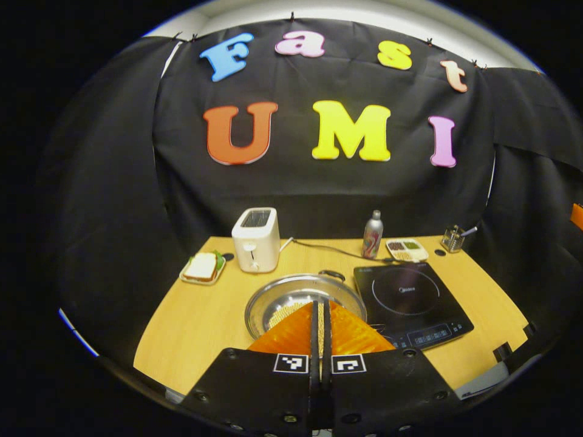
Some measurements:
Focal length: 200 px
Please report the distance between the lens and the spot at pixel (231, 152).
0.732 meters

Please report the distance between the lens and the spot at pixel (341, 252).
0.643 meters

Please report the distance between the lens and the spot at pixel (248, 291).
0.483 meters

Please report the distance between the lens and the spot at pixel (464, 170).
0.638 meters

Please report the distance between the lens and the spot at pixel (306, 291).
0.424 meters

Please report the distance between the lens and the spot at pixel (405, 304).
0.328 meters

